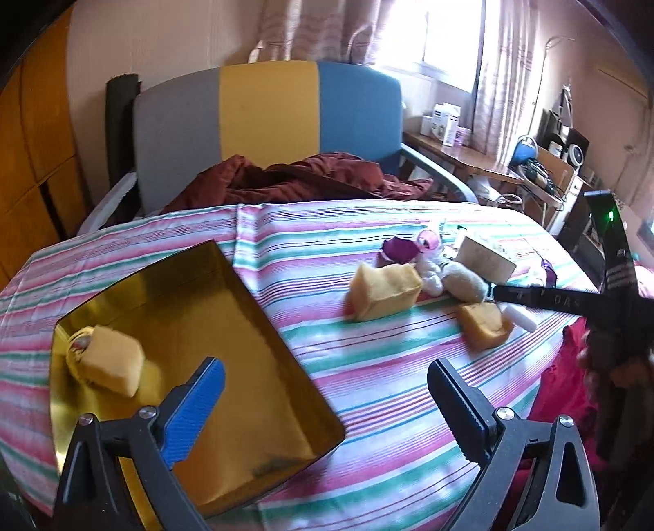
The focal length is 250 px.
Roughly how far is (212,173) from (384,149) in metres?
0.73

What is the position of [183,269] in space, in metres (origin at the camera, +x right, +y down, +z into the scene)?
(-0.186, -0.022, 0.293)

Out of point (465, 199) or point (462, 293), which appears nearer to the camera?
point (462, 293)

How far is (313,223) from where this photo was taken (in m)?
0.43

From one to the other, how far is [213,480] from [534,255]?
2.366ft

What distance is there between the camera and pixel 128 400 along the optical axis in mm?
188

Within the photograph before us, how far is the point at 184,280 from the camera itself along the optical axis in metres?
0.30

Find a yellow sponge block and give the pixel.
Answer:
(113, 362)

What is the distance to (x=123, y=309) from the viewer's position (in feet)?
0.85

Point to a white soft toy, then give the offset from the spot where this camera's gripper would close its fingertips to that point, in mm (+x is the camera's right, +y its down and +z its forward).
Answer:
[433, 270], offset (151, -57, 197)

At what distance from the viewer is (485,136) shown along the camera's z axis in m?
1.11

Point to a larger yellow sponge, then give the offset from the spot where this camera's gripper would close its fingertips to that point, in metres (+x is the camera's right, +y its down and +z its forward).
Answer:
(384, 290), offset (0.065, -0.030, 0.141)

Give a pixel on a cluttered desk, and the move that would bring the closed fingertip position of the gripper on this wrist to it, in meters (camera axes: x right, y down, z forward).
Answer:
(491,159), offset (0.980, -0.785, 0.980)

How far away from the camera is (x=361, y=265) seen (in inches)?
11.30

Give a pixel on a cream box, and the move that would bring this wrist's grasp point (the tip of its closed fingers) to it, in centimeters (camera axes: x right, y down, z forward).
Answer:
(484, 262), offset (24.5, -7.2, 19.9)

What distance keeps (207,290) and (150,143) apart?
0.85 m

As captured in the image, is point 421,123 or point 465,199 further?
point 421,123

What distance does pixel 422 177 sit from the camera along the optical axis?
1323mm

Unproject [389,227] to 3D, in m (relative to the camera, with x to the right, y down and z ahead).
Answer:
(0.119, -0.109, 0.449)

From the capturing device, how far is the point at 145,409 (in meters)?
0.06

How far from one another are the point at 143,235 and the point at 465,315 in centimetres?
56.4

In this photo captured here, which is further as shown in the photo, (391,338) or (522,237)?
(522,237)

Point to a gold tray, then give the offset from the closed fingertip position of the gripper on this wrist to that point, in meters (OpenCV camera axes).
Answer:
(254, 327), offset (-0.080, 0.011, 0.142)
